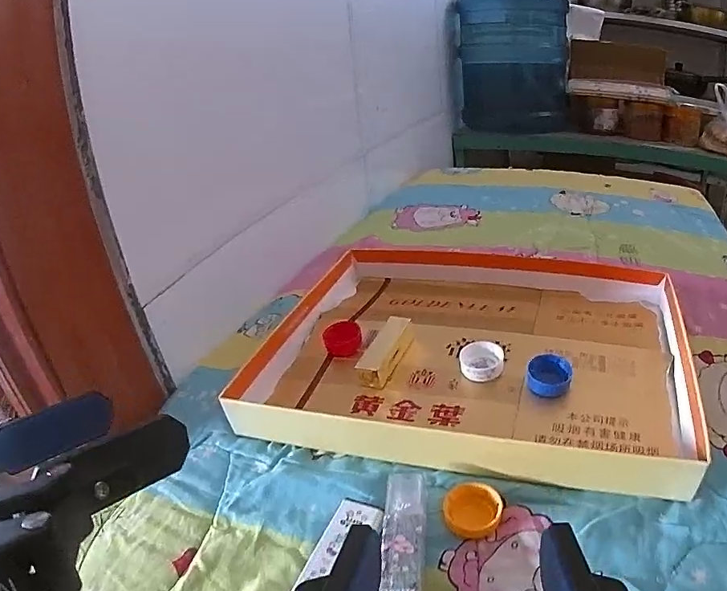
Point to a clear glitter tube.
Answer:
[401, 548]

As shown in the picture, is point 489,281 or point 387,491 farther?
point 489,281

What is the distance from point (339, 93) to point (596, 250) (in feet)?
1.257

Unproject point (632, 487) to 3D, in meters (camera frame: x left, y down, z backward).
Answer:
(-0.143, 0.099, -0.219)

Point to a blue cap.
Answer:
(550, 375)

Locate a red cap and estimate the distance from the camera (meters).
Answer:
[341,336], 0.382 meters

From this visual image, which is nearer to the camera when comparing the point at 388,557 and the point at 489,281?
the point at 388,557

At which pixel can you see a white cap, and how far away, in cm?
(481, 360), 33.6 cm

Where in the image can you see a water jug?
(512, 62)

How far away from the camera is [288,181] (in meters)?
0.539

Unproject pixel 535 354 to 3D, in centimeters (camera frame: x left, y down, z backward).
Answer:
(-12.3, 4.1, -33.8)

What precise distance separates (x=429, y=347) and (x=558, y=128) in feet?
3.114

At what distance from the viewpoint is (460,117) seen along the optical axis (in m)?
1.199

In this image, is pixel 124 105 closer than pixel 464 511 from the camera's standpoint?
No

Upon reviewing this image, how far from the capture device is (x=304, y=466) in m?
0.286

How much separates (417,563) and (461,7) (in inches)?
46.92

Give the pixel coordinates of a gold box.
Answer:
[383, 352]

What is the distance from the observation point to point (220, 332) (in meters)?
0.446

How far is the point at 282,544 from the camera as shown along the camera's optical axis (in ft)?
0.794

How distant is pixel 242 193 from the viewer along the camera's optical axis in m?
0.468

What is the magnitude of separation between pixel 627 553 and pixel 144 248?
1.259ft

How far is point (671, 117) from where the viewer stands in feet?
3.207

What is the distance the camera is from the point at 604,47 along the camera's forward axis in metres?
1.030
